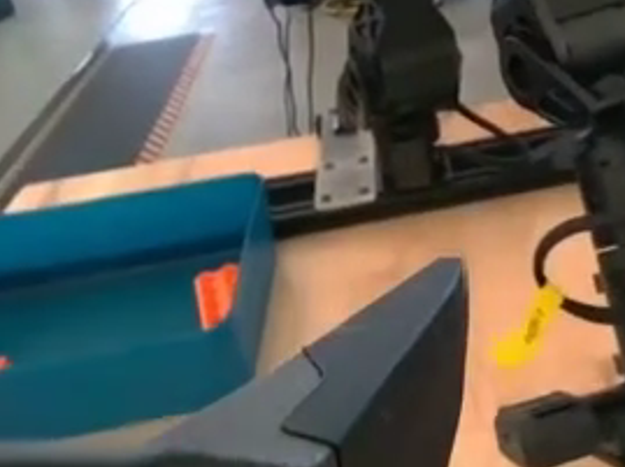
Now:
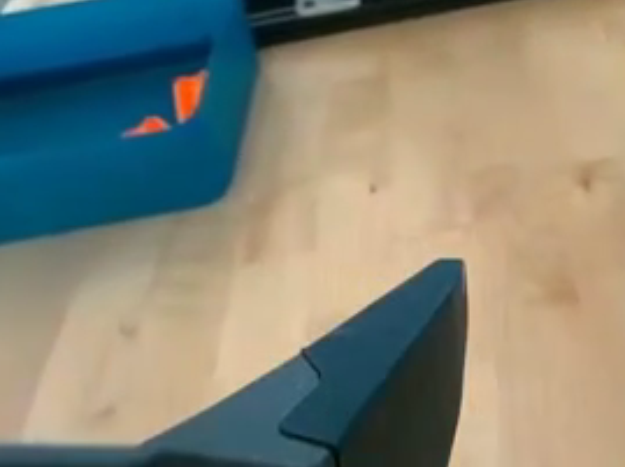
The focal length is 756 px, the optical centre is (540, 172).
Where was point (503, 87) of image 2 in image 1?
[518, 280]
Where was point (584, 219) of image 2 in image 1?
hidden
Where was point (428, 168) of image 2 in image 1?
hidden
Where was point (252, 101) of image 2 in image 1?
[270, 295]
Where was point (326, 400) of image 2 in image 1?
on the gripper
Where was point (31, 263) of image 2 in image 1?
out of view
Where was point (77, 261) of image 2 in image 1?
out of view
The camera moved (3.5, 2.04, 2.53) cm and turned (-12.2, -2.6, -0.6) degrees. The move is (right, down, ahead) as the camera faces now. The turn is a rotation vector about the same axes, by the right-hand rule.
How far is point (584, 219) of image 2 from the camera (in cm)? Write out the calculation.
In image 1: hidden, so can't triangulate
Depth: about 42.2 cm
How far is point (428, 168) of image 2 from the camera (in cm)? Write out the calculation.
In image 1: hidden, so can't triangulate
Depth: about 46.9 cm
